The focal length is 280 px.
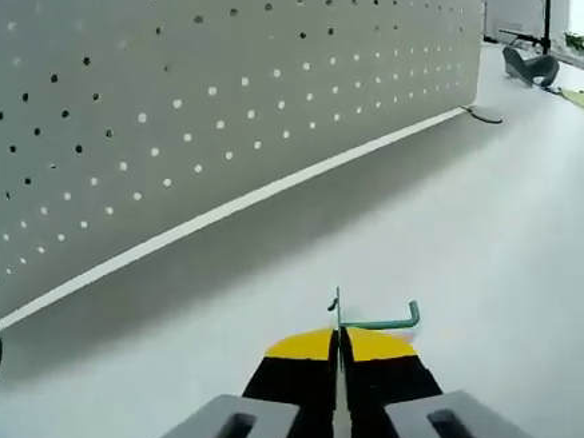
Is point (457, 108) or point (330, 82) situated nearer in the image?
point (330, 82)

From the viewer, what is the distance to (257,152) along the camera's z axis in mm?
220

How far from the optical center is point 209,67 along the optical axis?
0.164 meters

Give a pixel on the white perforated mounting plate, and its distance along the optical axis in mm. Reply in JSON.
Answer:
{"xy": [194, 56], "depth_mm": 156}

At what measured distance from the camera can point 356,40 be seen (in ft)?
0.662

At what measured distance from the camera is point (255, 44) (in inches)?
6.68

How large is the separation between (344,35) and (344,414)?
0.259 m

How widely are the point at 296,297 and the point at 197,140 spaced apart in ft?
0.414

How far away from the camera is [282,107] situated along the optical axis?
0.208 metres

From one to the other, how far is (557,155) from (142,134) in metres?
0.429

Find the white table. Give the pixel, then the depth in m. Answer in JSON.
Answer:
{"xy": [515, 230], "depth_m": 0.165}

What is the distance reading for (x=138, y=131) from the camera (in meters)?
0.164

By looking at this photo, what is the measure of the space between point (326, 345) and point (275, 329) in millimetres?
66

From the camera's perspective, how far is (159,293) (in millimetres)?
181

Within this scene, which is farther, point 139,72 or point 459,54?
point 459,54

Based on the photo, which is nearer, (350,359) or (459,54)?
(350,359)

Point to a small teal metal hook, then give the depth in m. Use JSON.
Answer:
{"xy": [386, 325], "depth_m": 0.137}

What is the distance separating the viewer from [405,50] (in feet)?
0.754

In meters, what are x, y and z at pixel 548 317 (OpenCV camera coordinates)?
(0.149, 0.065, 0.109)

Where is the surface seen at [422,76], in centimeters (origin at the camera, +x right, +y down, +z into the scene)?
(14.2, -15.8, 26.1)
